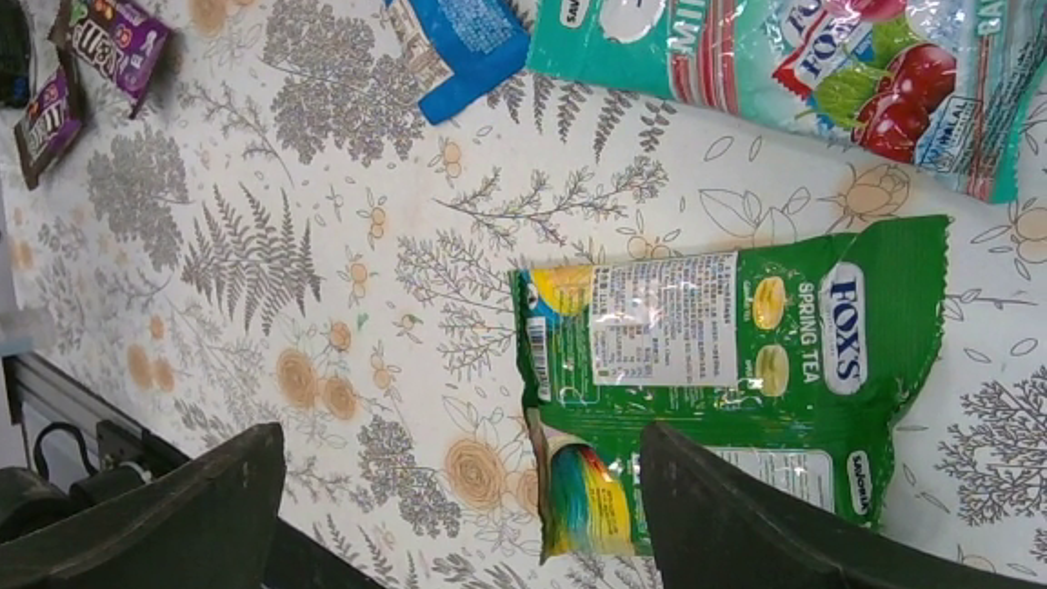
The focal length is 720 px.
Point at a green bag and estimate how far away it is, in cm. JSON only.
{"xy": [786, 355], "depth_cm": 24.2}
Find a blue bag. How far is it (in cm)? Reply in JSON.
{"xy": [462, 42], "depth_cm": 30.6}
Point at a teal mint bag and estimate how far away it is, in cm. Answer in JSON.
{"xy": [878, 28], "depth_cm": 20.3}
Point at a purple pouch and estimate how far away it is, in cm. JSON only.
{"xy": [99, 24], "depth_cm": 49.0}
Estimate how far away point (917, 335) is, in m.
0.233
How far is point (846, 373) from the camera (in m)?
0.237
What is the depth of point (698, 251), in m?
0.276
